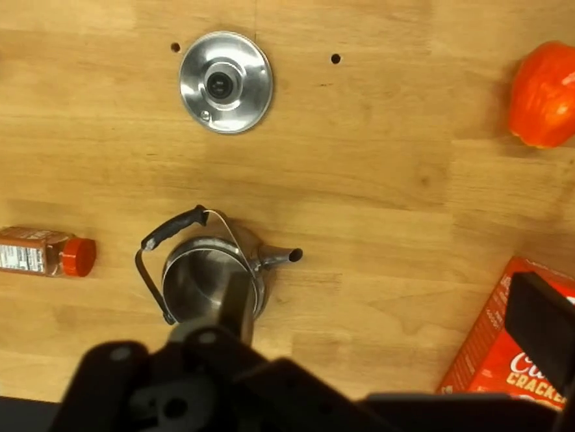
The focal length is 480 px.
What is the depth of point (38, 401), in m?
0.634
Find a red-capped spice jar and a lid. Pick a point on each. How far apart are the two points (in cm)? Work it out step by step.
Red-capped spice jar: at (29, 251), depth ≈ 51.2 cm
Lid: at (78, 254), depth ≈ 52.0 cm
Gap across the image ≈ 5.0 cm
Depth gap = 52.0 - 51.2 = 0.8 cm
Distance = √(gap across the image² + depth gap²) = √(5.0² + 0.8²) = 5.1 cm
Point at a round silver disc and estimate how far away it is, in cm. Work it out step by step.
Location: (226, 79)
Opposite edges: (226, 31), (226, 133)
Apparent span = 133 - 31 = 102 px
True span ≈ 9.5 cm
Depth = focal length · true span / apparent span = 480 · 9.5 / 102 = 44.7 cm
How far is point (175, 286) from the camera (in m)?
0.484
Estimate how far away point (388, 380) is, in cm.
57.2
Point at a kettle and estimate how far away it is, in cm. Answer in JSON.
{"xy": [220, 252], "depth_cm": 46.1}
